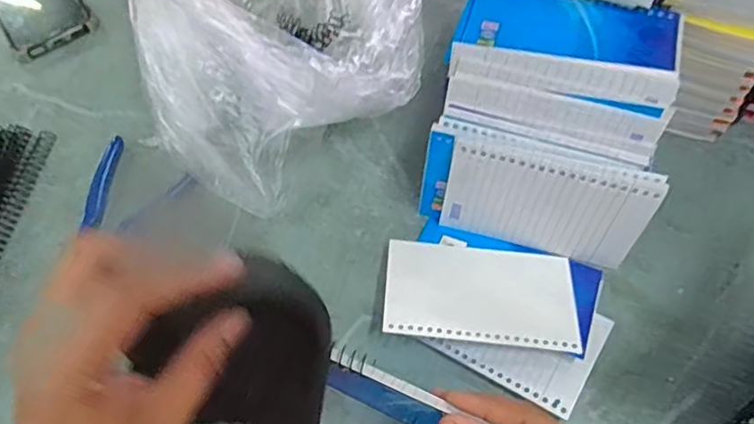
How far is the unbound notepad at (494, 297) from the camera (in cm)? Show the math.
Edge pixels: (384, 286), (575, 306)
Physical size ≈ 13.1 cm
Size in pixels = √((575 - 384)² + (306 - 286)²) = 192 px
Focal length ≈ 570 px
Distance = focal length × physical size / size in pixels = 570 × 13.1 / 192 = 38.9 cm
